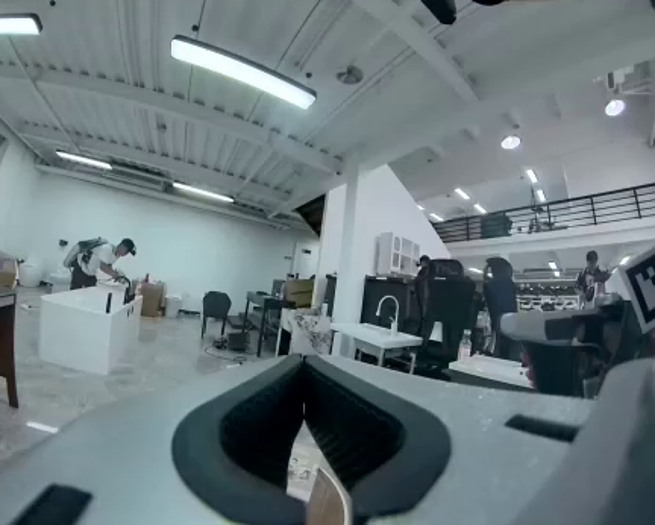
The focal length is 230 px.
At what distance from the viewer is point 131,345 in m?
2.058

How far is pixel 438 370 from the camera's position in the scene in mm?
1784

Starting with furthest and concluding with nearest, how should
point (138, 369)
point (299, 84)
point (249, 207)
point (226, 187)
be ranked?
point (249, 207), point (226, 187), point (138, 369), point (299, 84)

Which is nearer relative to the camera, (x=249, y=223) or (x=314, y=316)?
(x=314, y=316)

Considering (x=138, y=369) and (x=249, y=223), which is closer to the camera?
(x=138, y=369)

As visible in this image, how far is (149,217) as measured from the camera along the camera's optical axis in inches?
149.46

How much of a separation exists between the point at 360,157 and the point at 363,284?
1.522m

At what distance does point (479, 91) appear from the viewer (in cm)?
146.2

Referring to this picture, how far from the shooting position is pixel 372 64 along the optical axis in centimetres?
146.4

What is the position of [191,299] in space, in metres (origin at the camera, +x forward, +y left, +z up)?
(4.341, 2.860, -0.838)

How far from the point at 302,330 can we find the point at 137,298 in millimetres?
2127

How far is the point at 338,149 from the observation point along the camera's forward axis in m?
2.758

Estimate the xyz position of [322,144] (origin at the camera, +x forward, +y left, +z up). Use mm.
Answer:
(2680, 41, 1485)

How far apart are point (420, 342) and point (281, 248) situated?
4350 millimetres

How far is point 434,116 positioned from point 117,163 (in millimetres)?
4966

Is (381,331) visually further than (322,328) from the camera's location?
No

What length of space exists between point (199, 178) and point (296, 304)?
2660mm

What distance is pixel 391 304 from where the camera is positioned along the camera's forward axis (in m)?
2.238

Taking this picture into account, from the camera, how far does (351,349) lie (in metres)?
2.431

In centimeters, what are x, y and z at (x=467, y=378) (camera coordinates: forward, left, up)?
(111.4, -77.2, -63.4)

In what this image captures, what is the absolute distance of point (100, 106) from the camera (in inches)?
64.06

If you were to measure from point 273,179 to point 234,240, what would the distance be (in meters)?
1.891

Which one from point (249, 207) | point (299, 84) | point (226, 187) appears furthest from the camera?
point (249, 207)
